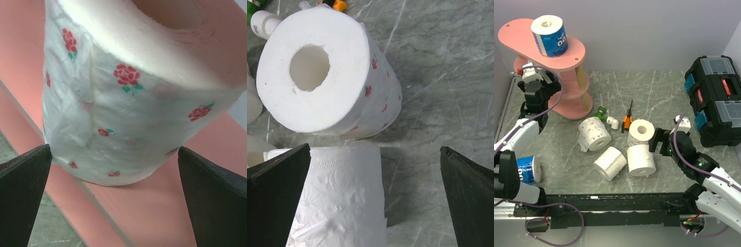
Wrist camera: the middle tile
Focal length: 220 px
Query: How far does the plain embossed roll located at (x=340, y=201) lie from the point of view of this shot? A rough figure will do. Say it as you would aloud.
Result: nineteen centimetres
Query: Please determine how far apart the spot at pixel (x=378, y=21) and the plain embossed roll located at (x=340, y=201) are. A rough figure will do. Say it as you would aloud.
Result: twenty-three centimetres
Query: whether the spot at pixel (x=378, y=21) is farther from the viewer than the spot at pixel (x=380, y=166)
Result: yes
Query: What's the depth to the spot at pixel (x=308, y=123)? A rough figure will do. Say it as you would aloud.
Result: eighteen centimetres
